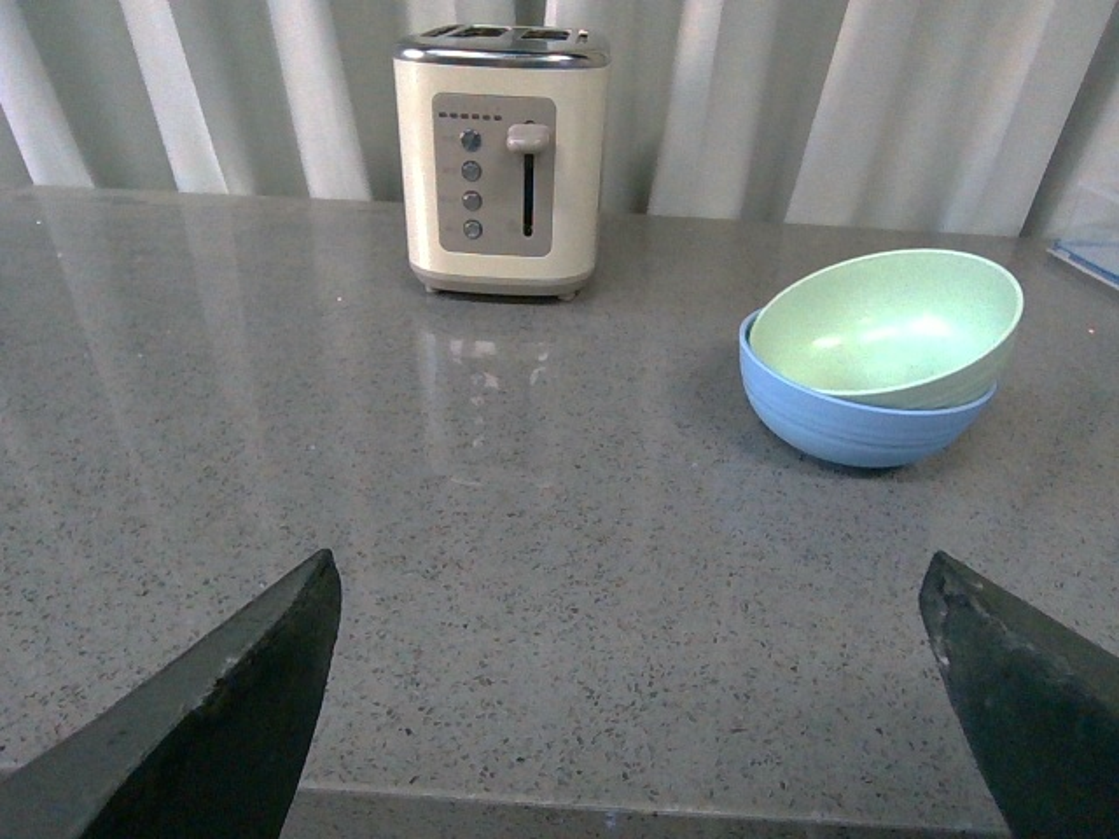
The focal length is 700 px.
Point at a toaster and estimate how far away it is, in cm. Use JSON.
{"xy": [506, 156], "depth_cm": 48.7}
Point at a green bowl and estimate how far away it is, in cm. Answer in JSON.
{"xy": [889, 325], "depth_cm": 42.5}
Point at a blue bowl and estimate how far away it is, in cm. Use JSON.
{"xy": [855, 422], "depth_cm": 33.8}
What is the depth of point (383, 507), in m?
0.343
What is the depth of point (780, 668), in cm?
27.0
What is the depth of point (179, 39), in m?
0.704
